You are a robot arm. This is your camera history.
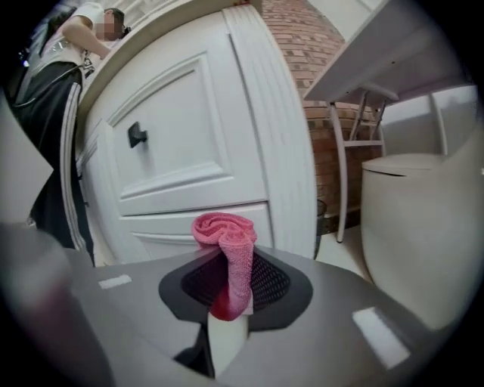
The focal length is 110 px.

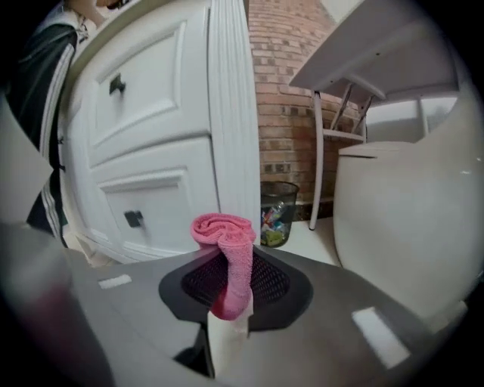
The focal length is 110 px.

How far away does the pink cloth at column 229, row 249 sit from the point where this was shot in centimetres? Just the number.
8.3
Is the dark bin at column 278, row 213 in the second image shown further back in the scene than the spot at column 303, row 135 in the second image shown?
no
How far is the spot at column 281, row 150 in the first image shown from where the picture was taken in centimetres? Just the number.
10.7
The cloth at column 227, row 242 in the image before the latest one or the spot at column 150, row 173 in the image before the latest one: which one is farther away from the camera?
spot at column 150, row 173 in the image before the latest one
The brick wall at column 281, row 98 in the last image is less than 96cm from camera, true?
yes
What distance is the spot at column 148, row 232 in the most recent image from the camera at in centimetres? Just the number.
16.9
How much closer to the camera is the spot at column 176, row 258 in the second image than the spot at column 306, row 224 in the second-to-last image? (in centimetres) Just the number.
5.4
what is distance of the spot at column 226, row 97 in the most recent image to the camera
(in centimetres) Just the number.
10.3
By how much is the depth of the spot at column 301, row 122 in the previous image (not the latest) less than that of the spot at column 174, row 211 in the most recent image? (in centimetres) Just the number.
5.6
